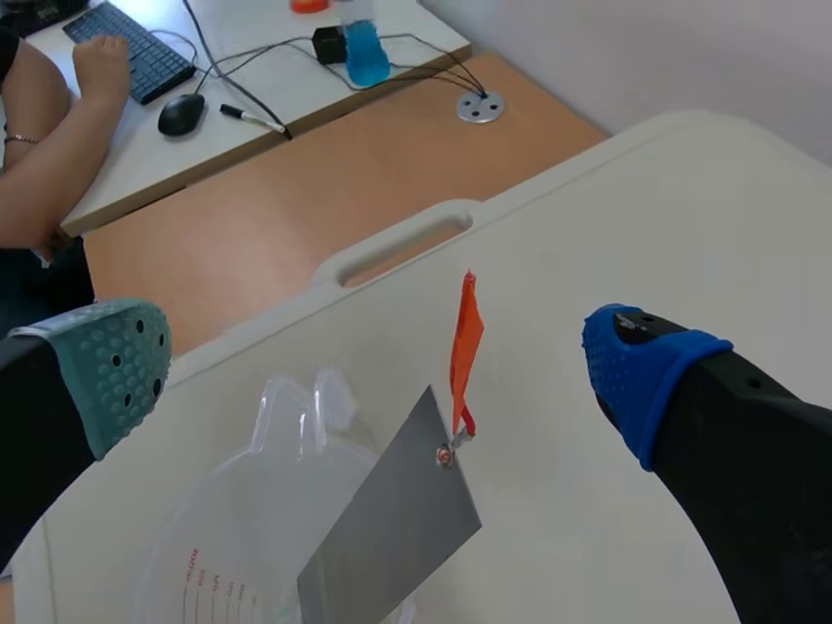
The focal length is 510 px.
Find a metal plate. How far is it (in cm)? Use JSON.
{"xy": [475, 109], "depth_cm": 76.2}
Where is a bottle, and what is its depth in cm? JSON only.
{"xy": [368, 65], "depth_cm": 80.3}
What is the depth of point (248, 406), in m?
0.292
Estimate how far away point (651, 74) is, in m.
0.585
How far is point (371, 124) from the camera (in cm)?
77.6
